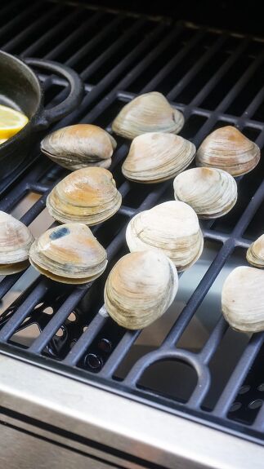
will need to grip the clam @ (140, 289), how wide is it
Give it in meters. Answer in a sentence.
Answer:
The estimated width of the clam @ (140, 289) is 0.069 m.
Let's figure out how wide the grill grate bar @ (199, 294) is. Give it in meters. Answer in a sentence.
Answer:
In reality, the grill grate bar @ (199, 294) is 0.010 m wide.
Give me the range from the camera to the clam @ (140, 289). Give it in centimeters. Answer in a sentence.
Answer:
The camera is separated from the clam @ (140, 289) by 90.6 cm.
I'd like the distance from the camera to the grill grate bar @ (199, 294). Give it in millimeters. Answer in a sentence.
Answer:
The distance from the camera to the grill grate bar @ (199, 294) is 936 mm.
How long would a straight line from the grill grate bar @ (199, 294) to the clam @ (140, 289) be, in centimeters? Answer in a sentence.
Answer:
A string stretched from the grill grate bar @ (199, 294) to the clam @ (140, 289) would measure 5.9 cm.
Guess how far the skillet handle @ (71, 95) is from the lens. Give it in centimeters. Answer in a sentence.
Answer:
Looking through the camera, the skillet handle @ (71, 95) is about 113.4 cm away.
